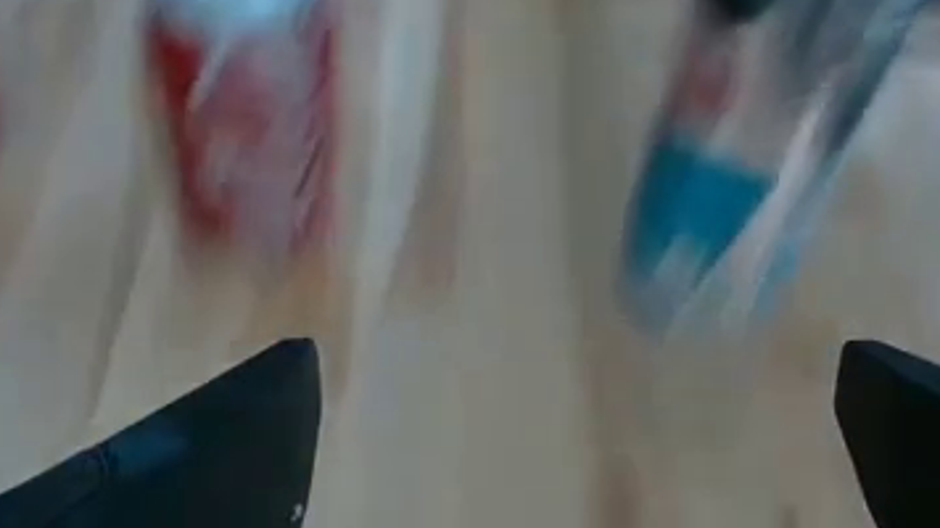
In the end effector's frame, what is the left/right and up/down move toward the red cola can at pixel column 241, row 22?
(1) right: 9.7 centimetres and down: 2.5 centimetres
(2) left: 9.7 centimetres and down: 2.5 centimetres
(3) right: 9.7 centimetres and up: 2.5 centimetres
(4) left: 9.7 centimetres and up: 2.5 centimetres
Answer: (4)
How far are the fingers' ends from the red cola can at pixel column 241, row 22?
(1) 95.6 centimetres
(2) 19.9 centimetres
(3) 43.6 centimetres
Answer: (2)
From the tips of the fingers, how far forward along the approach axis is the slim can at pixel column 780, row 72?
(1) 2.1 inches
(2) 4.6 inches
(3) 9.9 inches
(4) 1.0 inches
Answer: (2)
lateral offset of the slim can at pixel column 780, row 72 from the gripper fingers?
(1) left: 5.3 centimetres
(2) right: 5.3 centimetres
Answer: (2)
